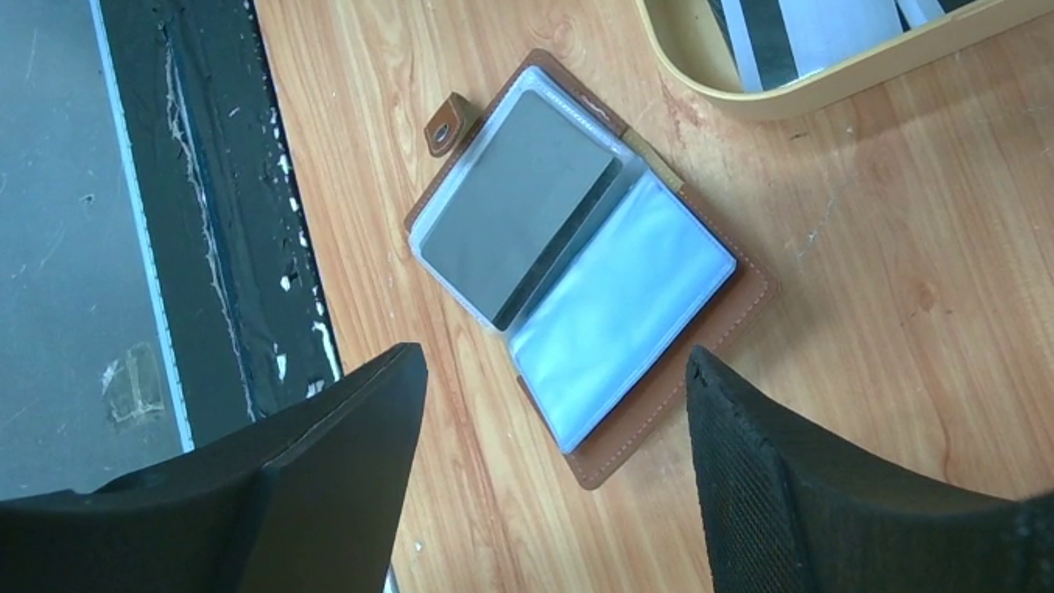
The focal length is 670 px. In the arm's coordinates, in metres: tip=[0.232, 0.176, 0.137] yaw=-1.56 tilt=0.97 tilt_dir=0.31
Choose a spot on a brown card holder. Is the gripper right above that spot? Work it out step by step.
Brown card holder: pixel (656, 394)
Where the gripper would land: (657, 341)
Gap right in the image: about -0.002 m
Gap up in the image: about -0.019 m
Image right, in the arm's axes = (cos(yaw), sin(yaw)) = (cos(-1.56), sin(-1.56)) = (0.011, -1.000)
Image up, in the arm's axes = (-sin(yaw), cos(yaw)) = (1.000, 0.011)
Move = gap right * image right + gap up * image up = -0.002 * (0.011, -1.000) + (-0.019) * (1.000, 0.011) = (-0.019, 0.002) m
Goal = tip + move = (0.232, 0.176) + (-0.019, 0.002) = (0.213, 0.178) m
Distance to move = sqrt((-0.019)^2 + 0.002^2) = 0.019 m
Lined up (within 0.02 m)? 0.019 < 0.02, so yes
